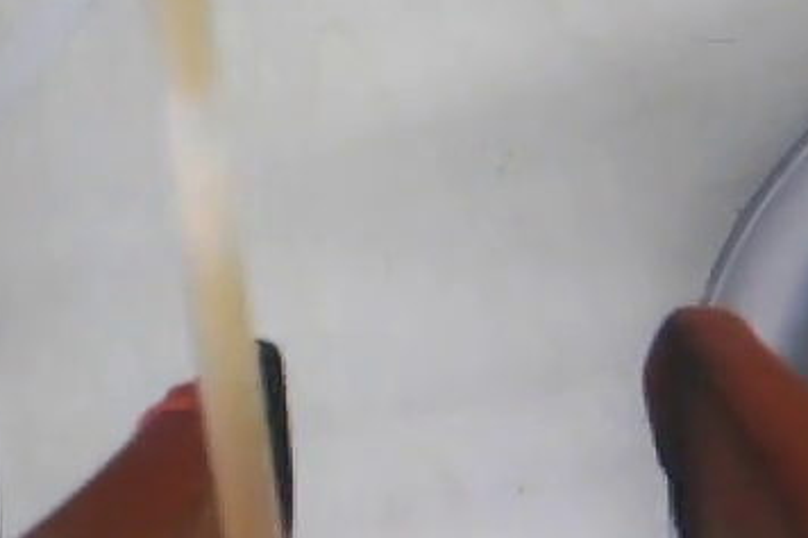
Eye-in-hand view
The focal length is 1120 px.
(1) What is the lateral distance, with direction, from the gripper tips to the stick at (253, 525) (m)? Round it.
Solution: Left by 0.02 meters.
